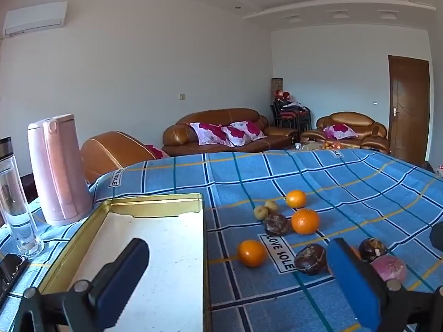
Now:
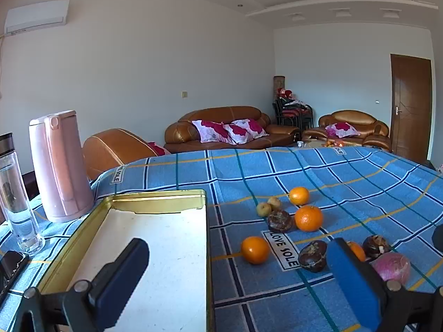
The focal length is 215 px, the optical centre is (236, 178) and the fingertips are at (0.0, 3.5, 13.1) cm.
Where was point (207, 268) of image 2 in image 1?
[204, 271]
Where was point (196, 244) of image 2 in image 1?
[193, 248]
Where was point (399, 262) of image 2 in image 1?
[394, 265]
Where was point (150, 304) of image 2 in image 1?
[147, 307]
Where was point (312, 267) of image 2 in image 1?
[308, 270]
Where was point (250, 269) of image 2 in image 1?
[247, 272]
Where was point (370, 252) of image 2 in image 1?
[366, 255]
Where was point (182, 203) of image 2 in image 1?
[179, 207]
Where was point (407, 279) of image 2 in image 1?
[404, 281]
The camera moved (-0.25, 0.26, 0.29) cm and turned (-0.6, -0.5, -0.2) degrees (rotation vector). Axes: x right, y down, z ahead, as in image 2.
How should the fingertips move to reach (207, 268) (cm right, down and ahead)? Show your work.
In image 1: (204, 271)
Lens distortion: small
Corrected for the turn = (204, 271) rotated by (0.6, 0.5, 0.2) degrees = (206, 268)
Shift in x = 206 - 207 = -1 px, too small to triangulate
Estimated depth: about 19.2 cm
Right of the camera: about -2.8 cm
Down from the camera: about 8.5 cm
From the fingertips = (right, down, depth) - fingertips = (-2.8, 8.5, 19.2) - (0.0, 3.5, 13.1) = (-2.8, 5.0, 6.1) cm
Between the fingers? no
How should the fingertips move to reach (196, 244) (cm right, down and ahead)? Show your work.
In image 1: (193, 248)
Lens distortion: small
Corrected for the turn = (193, 248) rotated by (0.6, 0.5, 0.2) degrees = (195, 245)
Shift in x = 195 - 196 = -1 px, too small to triangulate
Estimated depth: about 29.6 cm
Right of the camera: about -5.9 cm
Down from the camera: about 9.5 cm
From the fingertips = (right, down, depth) - fingertips = (-5.9, 9.5, 29.6) - (0.0, 3.5, 13.1) = (-5.9, 6.0, 16.5) cm
Between the fingers? no
